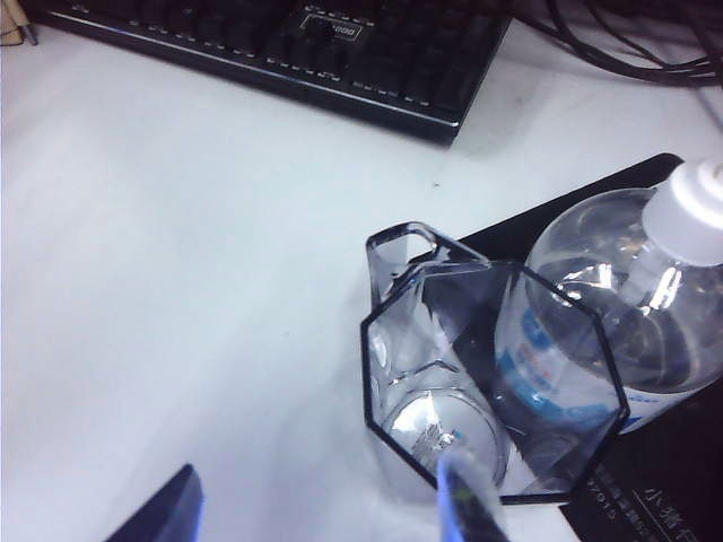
end effector to the bottle located at (636, 253) axial = 9.7 cm
the bottle located at (636, 253) sideways correction = Right by 10.1 cm
left-right and up-down from the gripper axis to the keyboard located at (402, 64) = Right by 2.5 cm, up by 2.2 cm
